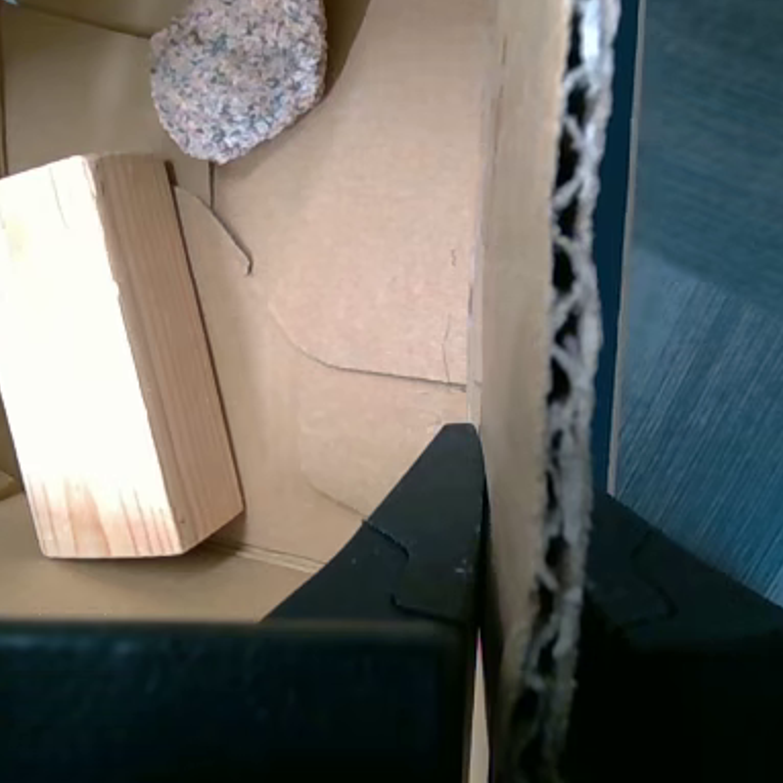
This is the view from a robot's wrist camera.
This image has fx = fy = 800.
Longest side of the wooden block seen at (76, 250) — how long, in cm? 12.0
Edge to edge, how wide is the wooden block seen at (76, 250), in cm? 6.5
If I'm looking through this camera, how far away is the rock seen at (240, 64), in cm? 22.8
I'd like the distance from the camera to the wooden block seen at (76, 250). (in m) 0.232
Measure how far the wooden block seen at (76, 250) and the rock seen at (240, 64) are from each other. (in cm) 7.2
